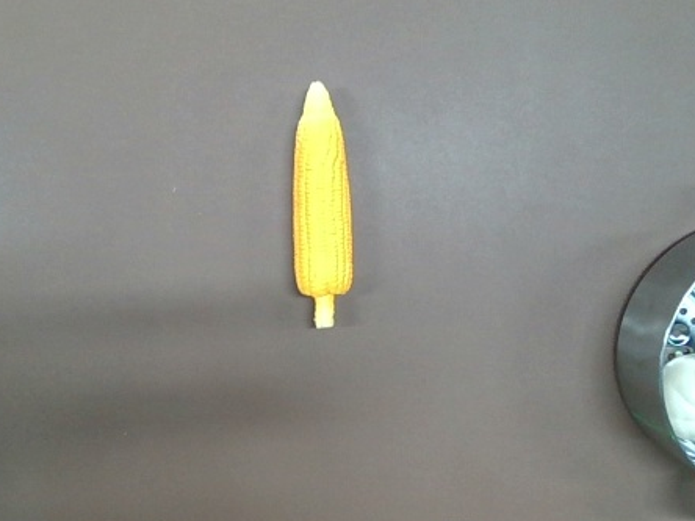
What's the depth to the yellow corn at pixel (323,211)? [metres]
0.508
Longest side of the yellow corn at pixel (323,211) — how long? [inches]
8.1
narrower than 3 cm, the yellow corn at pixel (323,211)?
nope
